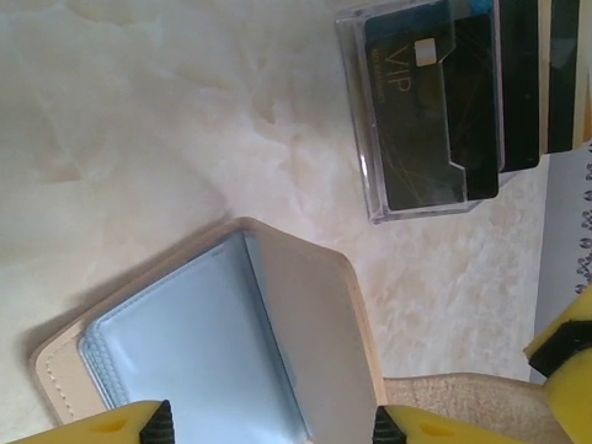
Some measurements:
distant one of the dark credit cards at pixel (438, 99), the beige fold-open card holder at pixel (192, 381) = The dark credit cards.
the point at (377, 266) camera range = 272 millimetres.
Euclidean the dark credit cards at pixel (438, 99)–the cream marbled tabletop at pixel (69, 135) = 166 millimetres.
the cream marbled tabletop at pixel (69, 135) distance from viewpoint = 128 millimetres.
